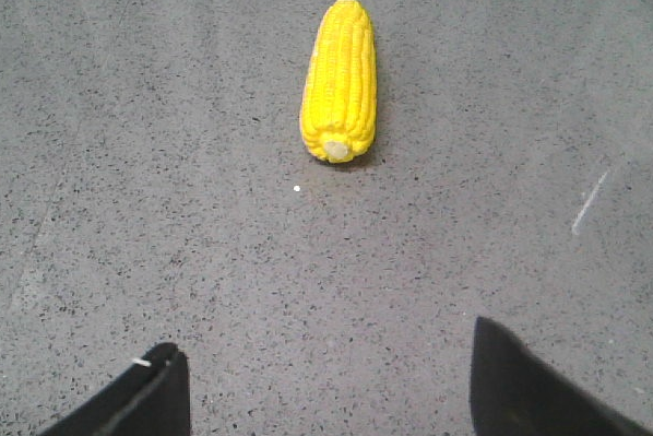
<question>As viewed from the wrist camera, by how much is the corn above or below the gripper's line?
[1] down by 30 millimetres
[2] up by 30 millimetres</question>
<answer>[2]</answer>
<question>Compute the distance along the gripper's forward axis from the finger tips to the corn.
[1] 2497 millimetres
[2] 1180 millimetres
[3] 557 millimetres
[4] 263 millimetres</question>
<answer>[4]</answer>
